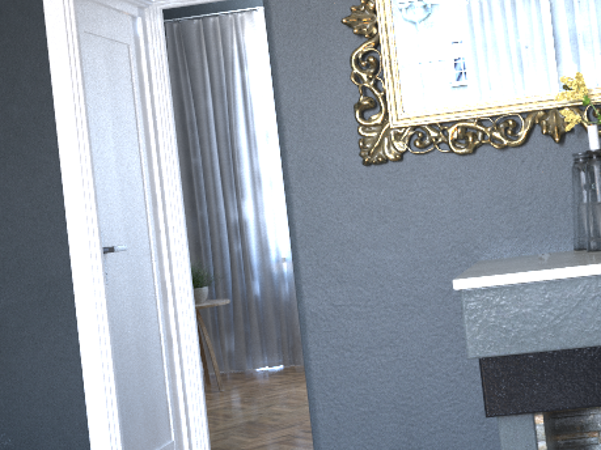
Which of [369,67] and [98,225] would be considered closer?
[369,67]

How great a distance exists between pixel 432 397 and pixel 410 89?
0.82 metres

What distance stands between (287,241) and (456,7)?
6.08 m

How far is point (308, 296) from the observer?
10.4 feet

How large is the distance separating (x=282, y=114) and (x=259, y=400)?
4.63 metres

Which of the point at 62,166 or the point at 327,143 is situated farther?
the point at 62,166

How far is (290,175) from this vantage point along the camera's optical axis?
3165mm

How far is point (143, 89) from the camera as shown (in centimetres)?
534

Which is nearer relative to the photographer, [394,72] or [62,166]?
[394,72]

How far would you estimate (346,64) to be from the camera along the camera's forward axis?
3.12 meters

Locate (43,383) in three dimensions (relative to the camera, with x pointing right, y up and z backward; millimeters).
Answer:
(-963, -598, -4600)

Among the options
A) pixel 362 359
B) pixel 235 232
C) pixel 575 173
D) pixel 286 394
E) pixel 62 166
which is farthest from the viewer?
pixel 235 232

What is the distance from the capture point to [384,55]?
10.0 feet

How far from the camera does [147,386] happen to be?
199 inches

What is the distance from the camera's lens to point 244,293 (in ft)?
30.2

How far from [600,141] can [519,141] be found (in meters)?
0.21

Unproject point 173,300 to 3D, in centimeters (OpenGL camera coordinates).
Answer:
(-57, -34, -538)

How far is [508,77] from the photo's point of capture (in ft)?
9.81

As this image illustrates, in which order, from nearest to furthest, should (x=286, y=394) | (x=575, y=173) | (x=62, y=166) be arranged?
1. (x=575, y=173)
2. (x=62, y=166)
3. (x=286, y=394)

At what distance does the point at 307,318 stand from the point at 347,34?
0.77 metres

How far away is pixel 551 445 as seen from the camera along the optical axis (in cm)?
269

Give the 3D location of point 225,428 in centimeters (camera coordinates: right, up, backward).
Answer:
(-41, -114, -673)

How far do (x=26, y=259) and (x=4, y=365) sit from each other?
1.36 feet
